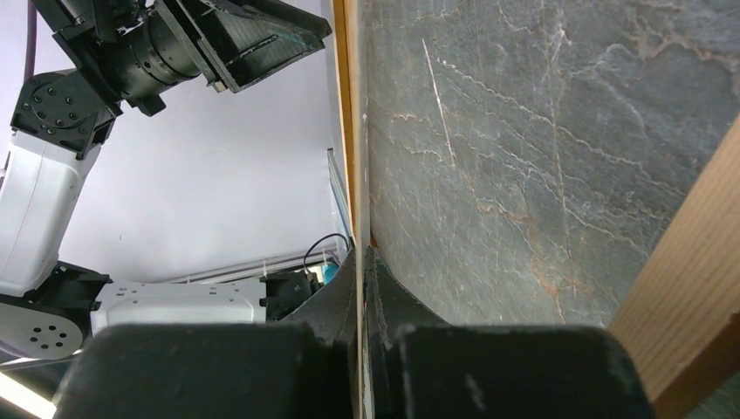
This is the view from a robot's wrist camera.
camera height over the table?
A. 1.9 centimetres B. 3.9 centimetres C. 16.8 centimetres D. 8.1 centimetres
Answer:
D
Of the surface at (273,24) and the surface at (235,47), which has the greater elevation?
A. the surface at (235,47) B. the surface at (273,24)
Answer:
A
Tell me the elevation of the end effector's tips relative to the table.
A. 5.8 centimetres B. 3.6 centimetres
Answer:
A
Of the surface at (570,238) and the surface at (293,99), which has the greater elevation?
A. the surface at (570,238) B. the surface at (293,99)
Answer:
B
